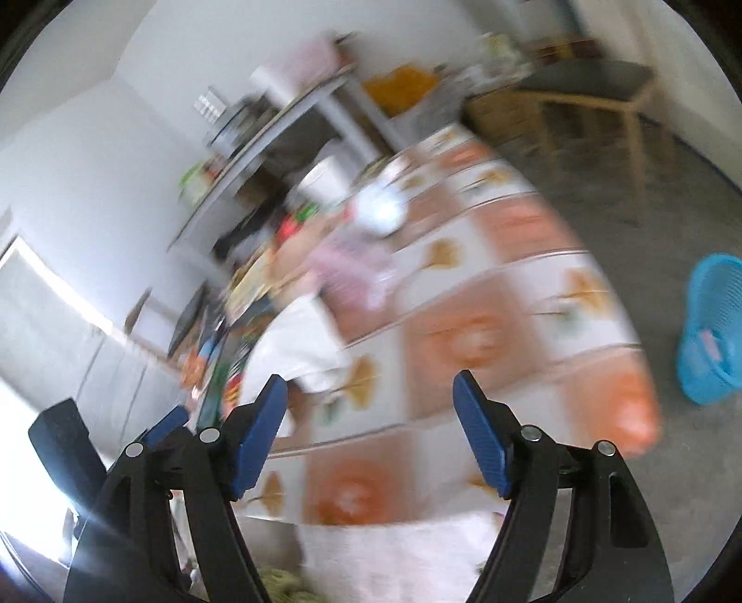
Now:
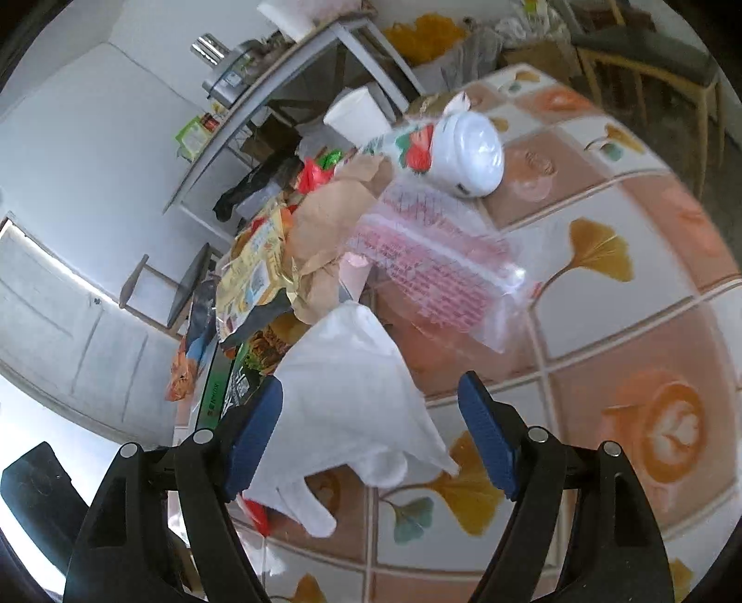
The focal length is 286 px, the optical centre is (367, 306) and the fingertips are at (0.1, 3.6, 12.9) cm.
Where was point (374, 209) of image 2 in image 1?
[320, 249]
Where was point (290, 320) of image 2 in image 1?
[271, 312]
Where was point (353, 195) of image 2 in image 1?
[310, 241]
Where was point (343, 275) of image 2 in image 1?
[303, 285]
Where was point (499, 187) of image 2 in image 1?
[402, 227]
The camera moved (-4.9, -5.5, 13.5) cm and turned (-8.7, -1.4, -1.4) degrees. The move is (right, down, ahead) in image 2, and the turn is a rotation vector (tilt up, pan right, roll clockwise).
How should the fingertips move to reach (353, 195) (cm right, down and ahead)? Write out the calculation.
Match in image 1: (310, 241)
Lens distortion: too large to triangulate
Estimated depth ≈ 21.0 cm
Right of the camera ≈ -1.1 cm
Down from the camera ≈ -8.7 cm
From the fingertips = (right, down, depth) − fingertips = (-1.1, -8.7, 21.0) − (0.1, 3.6, 12.9) = (-1.2, -12.3, 8.1) cm
Between the fingers? no
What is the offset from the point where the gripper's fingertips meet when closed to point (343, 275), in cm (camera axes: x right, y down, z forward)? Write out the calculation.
Match in image 1: (303, 285)
Lens distortion: small
Without the rotation = (303, 285) rotated by (8.7, 1.4, 1.4) degrees = (310, 239)
Disparity in y = 239 − 275 = -36 px
Pixels from centre = 239 − 306 = -67 px
Depth = (focal length × move down − pixels from centre × move ahead) / disparity = (286 × (-5.5) − (-67) × 13.5) / (-36) = (-1573 − (-904.5)) / (-36) = -668.5 / (-36) = 18.6 cm
Right of the camera = (x − centre x) × depth / focal length = (343 − 367) × 18.6 / 286 = -1.6 cm
Down from the camera = (y − centre y) × depth / focal length = (275 − 306) × 18.6 / 286 = -2.0 cm
From the fingertips = (right, down, depth) − fingertips = (-1.6, -2.0, 18.6) − (0.1, 3.6, 12.9) = (-1.7, -5.6, 5.7) cm
Between the fingers? no
